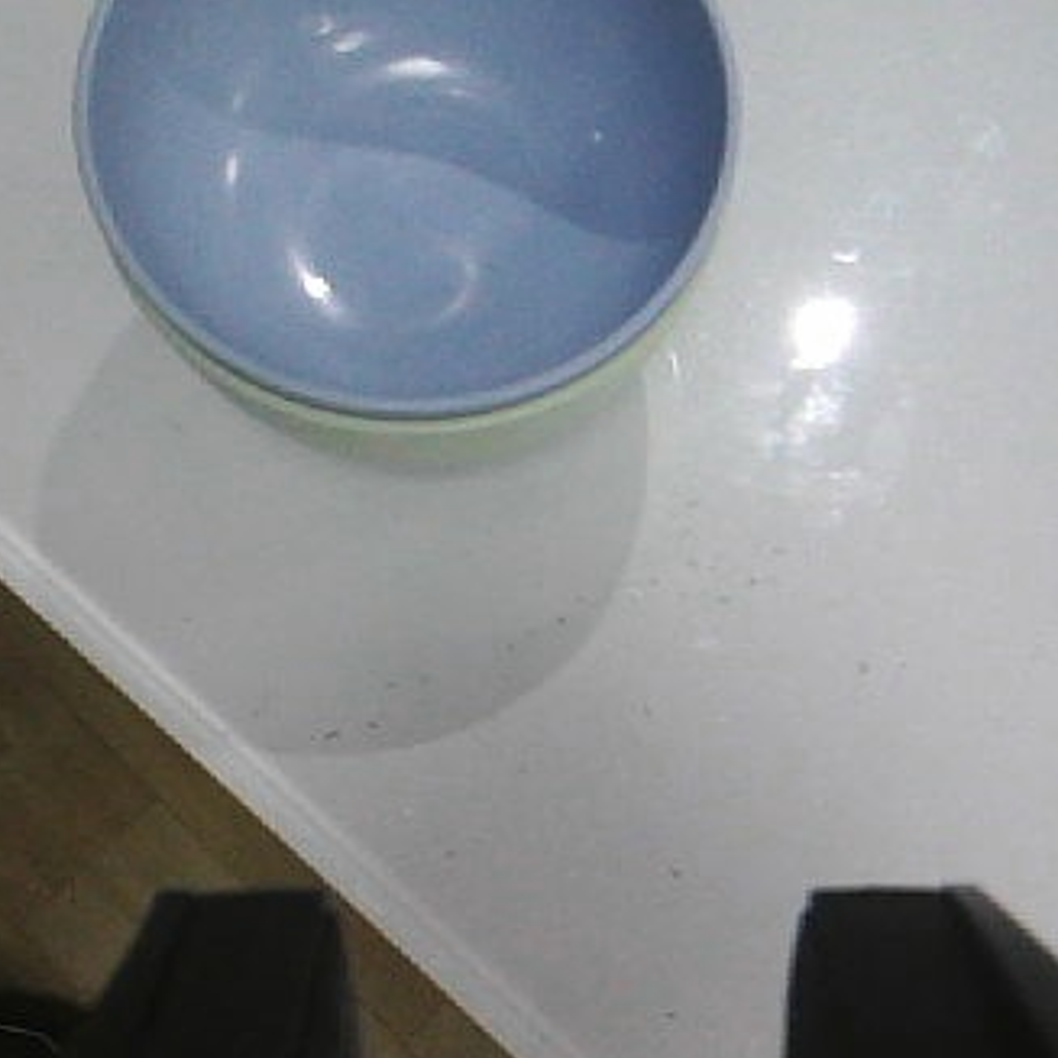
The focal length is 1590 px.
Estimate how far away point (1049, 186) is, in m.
0.42
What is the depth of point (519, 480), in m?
0.39
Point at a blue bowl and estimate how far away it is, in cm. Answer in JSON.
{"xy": [402, 85], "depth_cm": 39.1}
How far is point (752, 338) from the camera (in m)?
0.40
